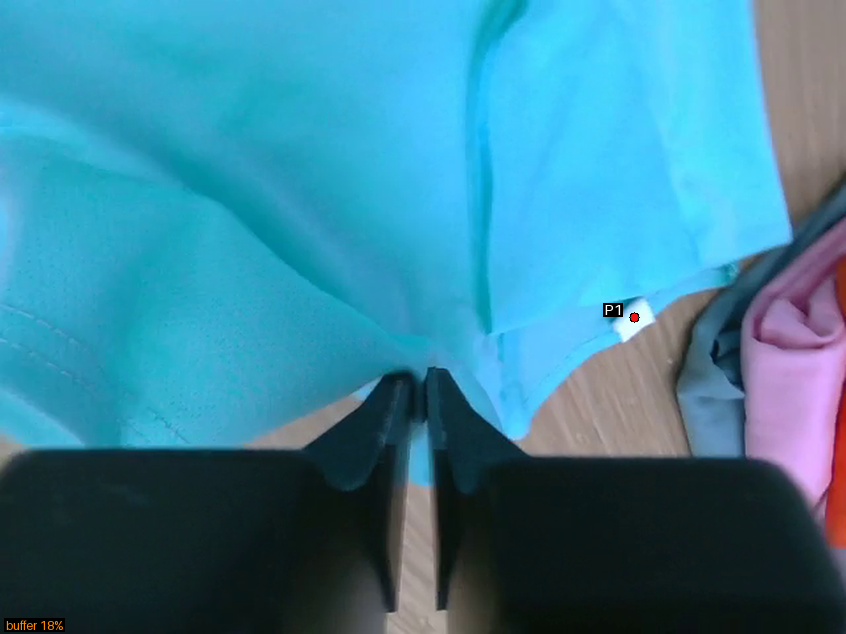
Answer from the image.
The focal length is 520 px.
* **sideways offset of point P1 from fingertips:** right 121 mm
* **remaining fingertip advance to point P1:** 105 mm
